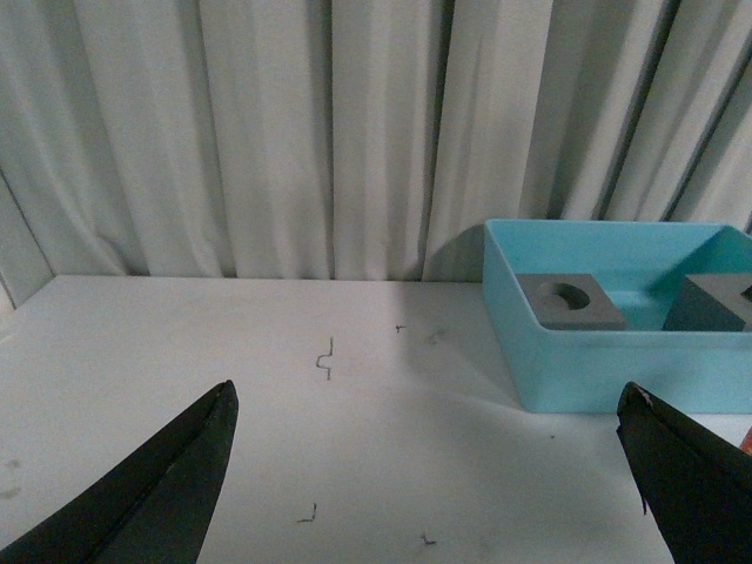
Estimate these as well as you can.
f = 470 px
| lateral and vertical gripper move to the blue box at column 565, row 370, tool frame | right by 15.8 centimeters; down by 19.8 centimeters |
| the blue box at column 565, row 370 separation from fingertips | 35.0 centimeters |
